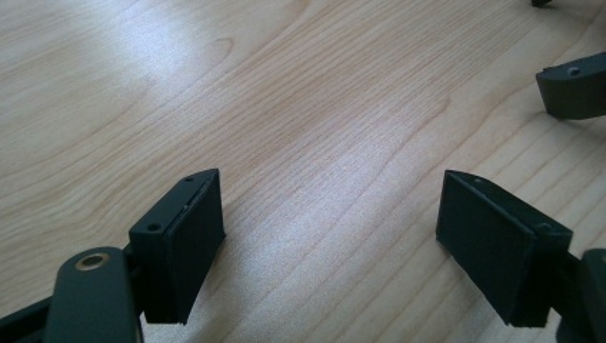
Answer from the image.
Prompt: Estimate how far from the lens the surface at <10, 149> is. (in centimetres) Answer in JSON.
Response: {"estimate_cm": 12}

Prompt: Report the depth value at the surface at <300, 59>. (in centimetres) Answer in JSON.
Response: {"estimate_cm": 14}

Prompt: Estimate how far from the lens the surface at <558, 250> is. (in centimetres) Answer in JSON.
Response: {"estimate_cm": 6}

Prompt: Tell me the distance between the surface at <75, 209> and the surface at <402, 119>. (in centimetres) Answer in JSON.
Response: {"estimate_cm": 13}

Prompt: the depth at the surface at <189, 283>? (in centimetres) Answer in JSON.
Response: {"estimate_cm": 7}

